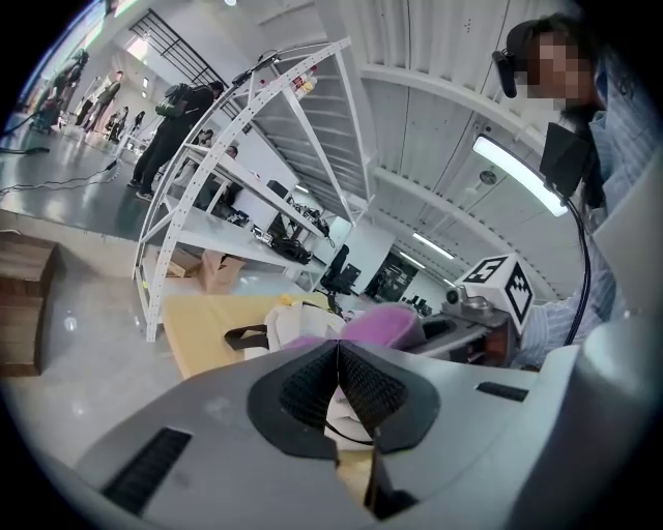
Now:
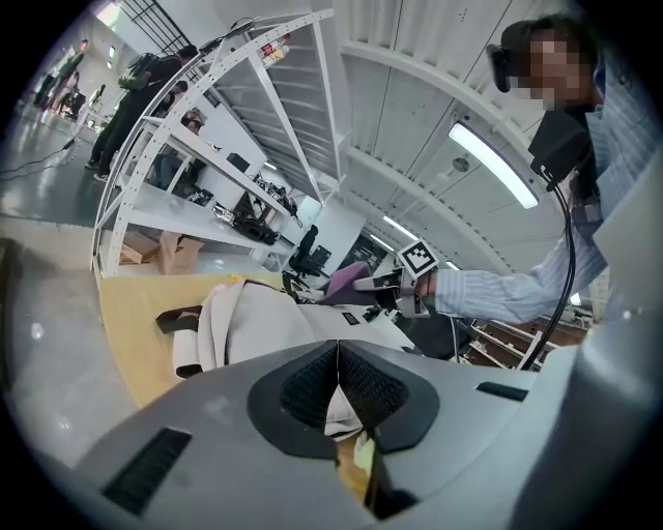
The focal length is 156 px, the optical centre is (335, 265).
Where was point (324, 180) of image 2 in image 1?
[354, 201]
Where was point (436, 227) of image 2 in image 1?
[468, 242]
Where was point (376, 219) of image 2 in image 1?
[406, 237]
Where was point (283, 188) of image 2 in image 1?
[317, 211]
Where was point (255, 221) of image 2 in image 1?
[290, 241]
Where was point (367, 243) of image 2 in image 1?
[396, 261]
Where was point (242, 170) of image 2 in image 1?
[282, 196]
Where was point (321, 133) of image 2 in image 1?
[350, 157]
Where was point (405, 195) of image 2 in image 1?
[434, 211]
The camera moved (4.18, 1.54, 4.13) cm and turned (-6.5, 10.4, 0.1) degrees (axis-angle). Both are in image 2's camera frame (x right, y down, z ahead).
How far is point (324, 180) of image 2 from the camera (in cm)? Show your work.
In image 1: (354, 201)
Lens distortion: too large to triangulate
Depth by eye: about 438.7 cm
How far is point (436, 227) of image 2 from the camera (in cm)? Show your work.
In image 1: (468, 242)
Lens distortion: too large to triangulate
Depth by eye: about 340.5 cm
